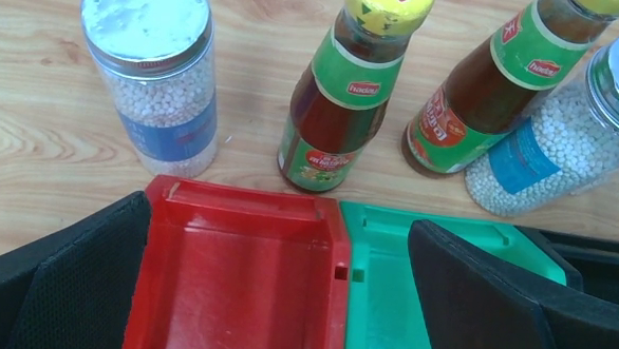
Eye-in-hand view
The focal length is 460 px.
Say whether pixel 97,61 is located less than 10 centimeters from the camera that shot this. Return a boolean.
false
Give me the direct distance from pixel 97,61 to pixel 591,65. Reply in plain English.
The segment joining pixel 97,61 and pixel 591,65 has a length of 241 millimeters.
